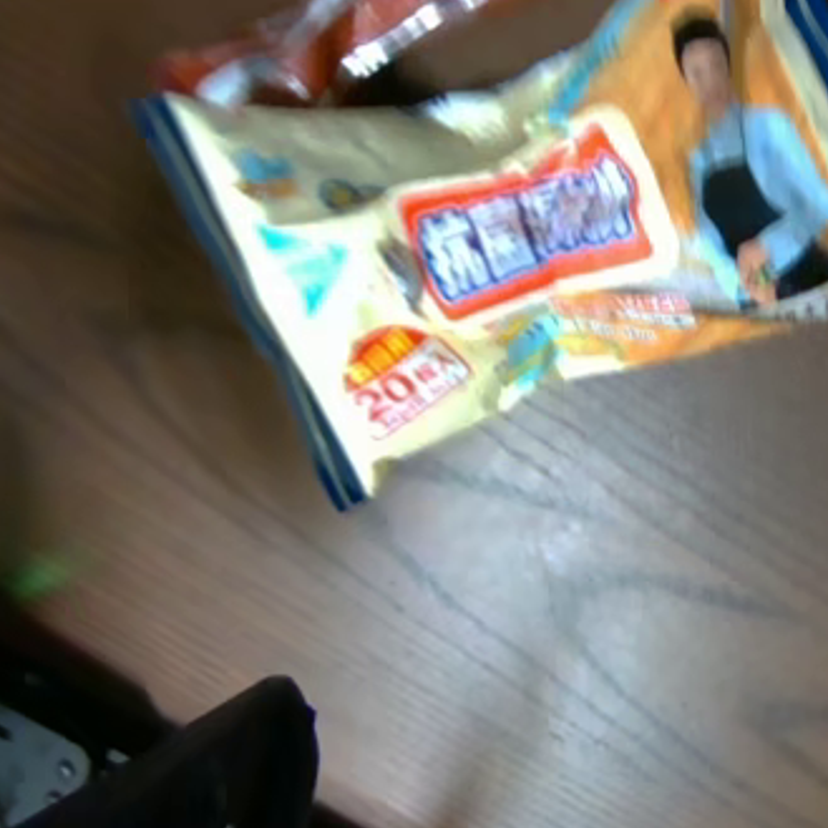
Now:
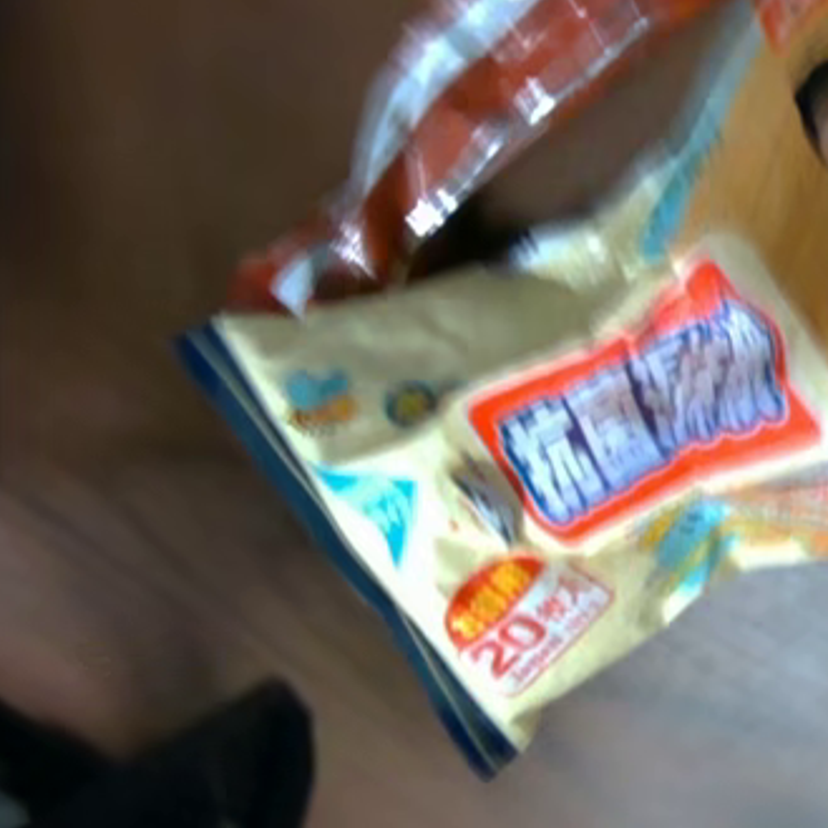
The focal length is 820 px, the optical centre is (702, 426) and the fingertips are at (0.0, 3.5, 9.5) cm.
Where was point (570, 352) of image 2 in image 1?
[483, 175]
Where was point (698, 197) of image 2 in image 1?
[596, 86]
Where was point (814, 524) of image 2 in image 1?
[630, 334]
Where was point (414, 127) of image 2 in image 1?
out of view
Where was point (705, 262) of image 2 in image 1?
[596, 130]
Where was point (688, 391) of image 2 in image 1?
[562, 218]
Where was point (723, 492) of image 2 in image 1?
[574, 296]
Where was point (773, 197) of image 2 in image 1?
[647, 95]
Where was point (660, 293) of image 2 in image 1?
[555, 147]
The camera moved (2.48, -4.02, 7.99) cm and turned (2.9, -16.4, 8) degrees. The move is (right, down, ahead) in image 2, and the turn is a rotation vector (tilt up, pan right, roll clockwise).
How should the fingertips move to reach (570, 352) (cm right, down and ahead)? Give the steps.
In image 1: (483, 175)
Lens distortion: small
Corrected for the turn = (483, 175) rotated by (-2.9, 16.4, -8) degrees = (695, 244)
Disparity in x = 695 - 570 = 125 px
Pixels from centre = 695 - 702 = -7 px
Depth = (focal length · move right - pixels from centre · move ahead) / disparity = (820 · 2.48 - (-7) · 7.99) / 125 = (2033.6 - (-55.93)) / 125 = 2089.53 / 125 = 16.7 cm
Right of the camera = (x - centre x) · depth / focal length = (570 - 702) · 16.7 / 820 = -2.7 cm
Down from the camera = (y - centre y) · depth / focal length = (352 - 426) · 16.7 / 820 = -1.5 cm
Offset = (right, down, depth) - fingertips = (-2.7, -1.5, 16.7) - (0.0, 3.5, 9.5) = (-2.7, -5.0, 7.2) cm
Between the fingers? no
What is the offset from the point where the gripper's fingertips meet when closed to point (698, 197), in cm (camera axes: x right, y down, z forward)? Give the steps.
In image 1: (596, 86)
Lens distortion: small
Corrected for the turn = (596, 86) rotated by (-2.9, 16.4, -8) degrees = (789, 136)
Disparity in x = 789 - 698 = 91 px
Pixels from centre = 789 - 702 = 87 px
Depth = (focal length · move right - pixels from centre · move ahead) / disparity = (820 · 2.48 - 87 · 7.99) / 91 = (2033.6 - 695.13) / 91 = 1338.47 / 91 = 14.7 cm
Right of the camera = (x - centre x) · depth / focal length = (698 - 702) · 14.7 / 820 = -0.1 cm
Down from the camera = (y - centre y) · depth / focal length = (197 - 426) · 14.7 / 820 = -4.1 cm
Offset = (right, down, depth) - fingertips = (-0.1, -4.1, 14.7) - (0.0, 3.5, 9.5) = (-0.1, -7.6, 5.2) cm
Between the fingers? no
